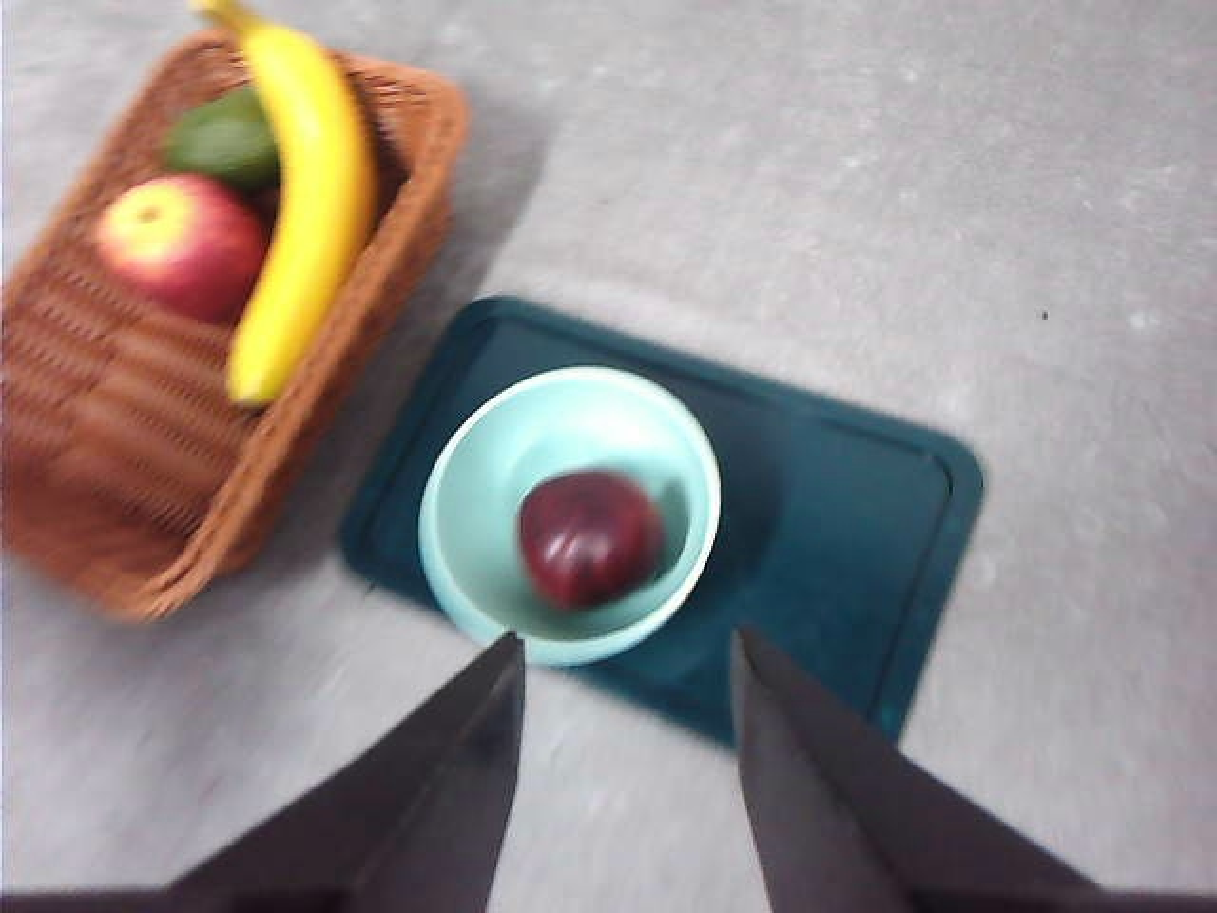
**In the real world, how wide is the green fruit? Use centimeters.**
5.9

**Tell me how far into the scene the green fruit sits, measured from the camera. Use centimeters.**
43.8

